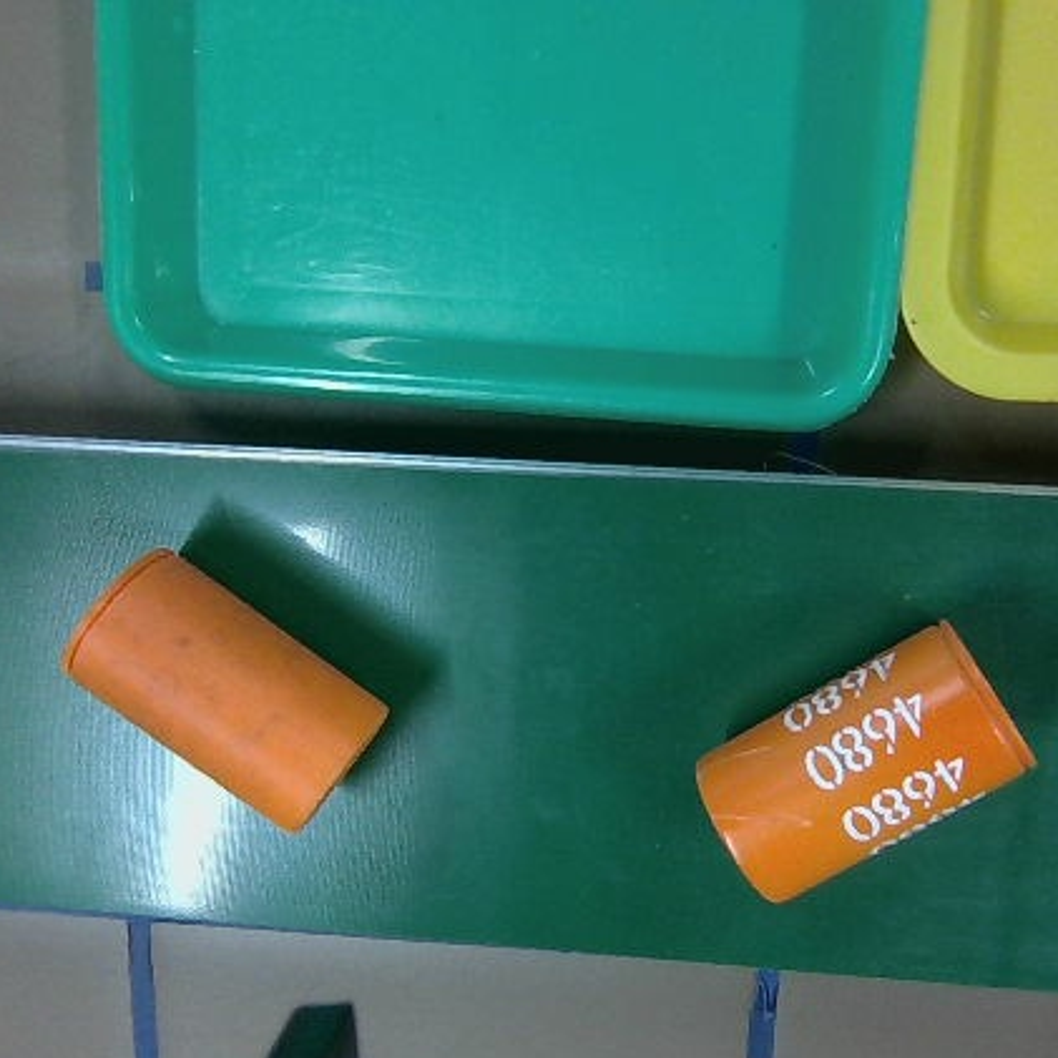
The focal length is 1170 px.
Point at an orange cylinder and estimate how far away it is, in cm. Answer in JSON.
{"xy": [172, 652], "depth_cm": 32.8}
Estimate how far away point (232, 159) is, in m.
0.383
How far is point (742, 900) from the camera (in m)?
0.353
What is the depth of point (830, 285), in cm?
36.2
